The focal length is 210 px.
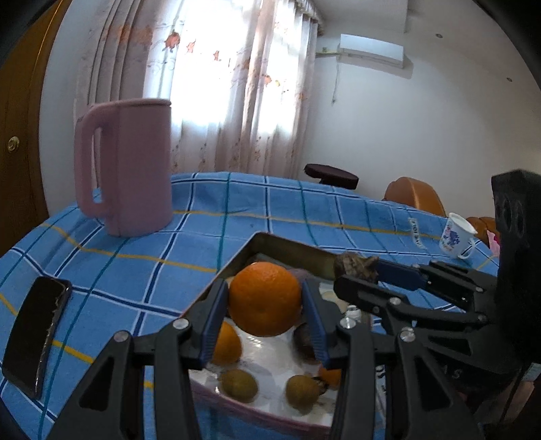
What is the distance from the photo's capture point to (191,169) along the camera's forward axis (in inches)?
45.31

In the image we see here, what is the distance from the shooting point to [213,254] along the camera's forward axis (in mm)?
274

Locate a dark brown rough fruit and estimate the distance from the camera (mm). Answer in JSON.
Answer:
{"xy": [355, 266], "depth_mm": 138}

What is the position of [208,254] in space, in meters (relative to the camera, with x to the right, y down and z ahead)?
(-0.084, 0.047, 0.272)

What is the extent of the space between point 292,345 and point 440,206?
154.0 cm

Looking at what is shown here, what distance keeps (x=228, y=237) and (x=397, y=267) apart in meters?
0.246

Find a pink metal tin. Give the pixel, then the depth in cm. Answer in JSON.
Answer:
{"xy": [287, 249], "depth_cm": 25.9}

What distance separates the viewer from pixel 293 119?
2090 mm

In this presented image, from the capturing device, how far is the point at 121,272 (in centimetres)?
20.1

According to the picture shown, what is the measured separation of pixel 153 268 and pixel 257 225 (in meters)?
0.197

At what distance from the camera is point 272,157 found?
206.9cm

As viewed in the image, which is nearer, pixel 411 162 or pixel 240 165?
pixel 240 165

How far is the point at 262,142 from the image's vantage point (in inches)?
68.61

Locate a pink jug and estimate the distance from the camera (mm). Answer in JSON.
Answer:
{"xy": [131, 166], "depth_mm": 244}

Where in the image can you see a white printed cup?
(456, 235)

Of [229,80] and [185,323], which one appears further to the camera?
[229,80]

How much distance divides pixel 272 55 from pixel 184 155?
119.5cm

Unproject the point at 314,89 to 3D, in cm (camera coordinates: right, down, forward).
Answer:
(57.2, -167.8, 224.2)

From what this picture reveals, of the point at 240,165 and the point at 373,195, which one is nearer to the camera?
the point at 240,165

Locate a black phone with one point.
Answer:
[36, 332]

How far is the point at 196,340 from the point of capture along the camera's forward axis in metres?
0.065

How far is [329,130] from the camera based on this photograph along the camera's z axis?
7.768 ft
